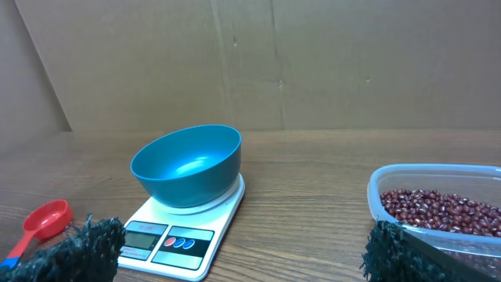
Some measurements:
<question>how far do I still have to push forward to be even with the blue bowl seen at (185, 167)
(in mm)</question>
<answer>Around 323 millimeters.</answer>
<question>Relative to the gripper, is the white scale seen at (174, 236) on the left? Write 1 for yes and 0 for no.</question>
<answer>1</answer>
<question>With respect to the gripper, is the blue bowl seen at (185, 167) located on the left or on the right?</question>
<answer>Left.</answer>
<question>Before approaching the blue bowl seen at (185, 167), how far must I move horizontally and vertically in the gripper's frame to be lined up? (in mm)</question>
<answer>Left: 116 millimeters, down: 163 millimeters.</answer>
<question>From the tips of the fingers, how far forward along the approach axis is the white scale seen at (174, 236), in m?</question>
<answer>Around 0.182 meters.</answer>
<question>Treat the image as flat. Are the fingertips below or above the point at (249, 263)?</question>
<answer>Above.</answer>
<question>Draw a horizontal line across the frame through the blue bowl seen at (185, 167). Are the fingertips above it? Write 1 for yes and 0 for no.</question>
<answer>0.</answer>
